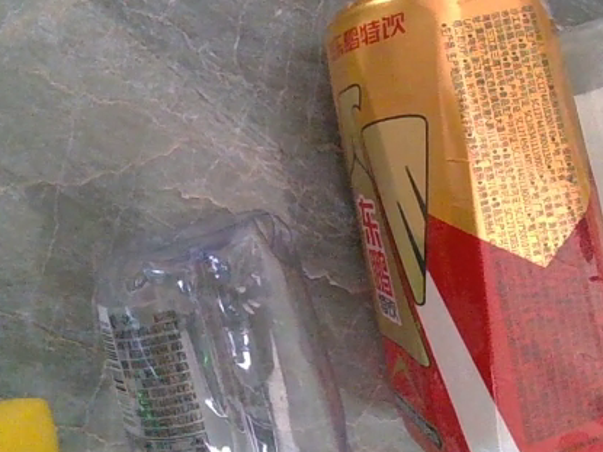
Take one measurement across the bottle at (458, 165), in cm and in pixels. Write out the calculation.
Real size ~ 6.3 cm
Endpoints: (354, 188), (580, 140)
Size in pixels = sqrt((580 - 354)**2 + (188 - 140)**2) = 231 px
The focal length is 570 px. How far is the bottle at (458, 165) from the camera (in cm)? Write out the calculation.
Distance = focal length * real size / size in pixels = 570 * 6.3 / 231 = 15.5 cm
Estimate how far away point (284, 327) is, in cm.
13.8
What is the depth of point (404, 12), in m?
0.142
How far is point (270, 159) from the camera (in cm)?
18.6
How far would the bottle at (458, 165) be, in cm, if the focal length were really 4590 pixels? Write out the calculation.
Distance = focal length * real size / size in pixels = 4590 * 6.3 / 231 = 125.2 cm
